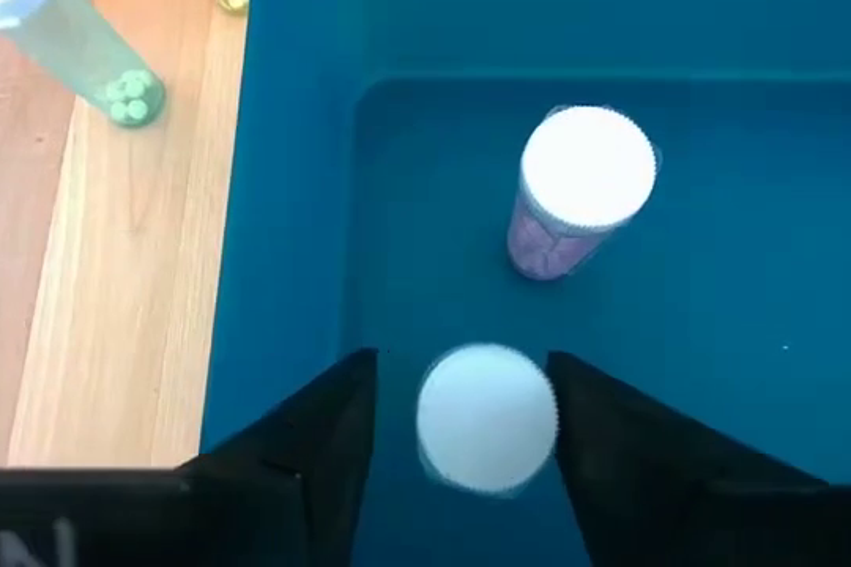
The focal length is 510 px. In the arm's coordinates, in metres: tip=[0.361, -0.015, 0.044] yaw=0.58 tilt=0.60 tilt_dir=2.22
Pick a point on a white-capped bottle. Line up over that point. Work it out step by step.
White-capped bottle: pixel (487, 418)
Going straight down, the gripper lands at: (464, 377)
Gap right in the image: about 0.003 m
Gap up in the image: about -0.009 m
Image right, in the arm's axes = (cos(yaw), sin(yaw)) = (cos(0.58), sin(0.58)) = (0.836, 0.548)
Image up, in the arm's axes = (-sin(yaw), cos(yaw)) = (-0.548, 0.836)
Move = gap right * image right + gap up * image up = 0.003 * (0.836, 0.548) + (-0.009) * (-0.548, 0.836) = (0.007, -0.006) m
New position = tip + move = (0.361, -0.015) + (0.007, -0.006) = (0.368, -0.021) m
Distance to move = sqrt(0.007^2 + (-0.006)^2) = 0.009 m
Lined up before the move (within 0.02 m)? 0.009 < 0.02, so yes
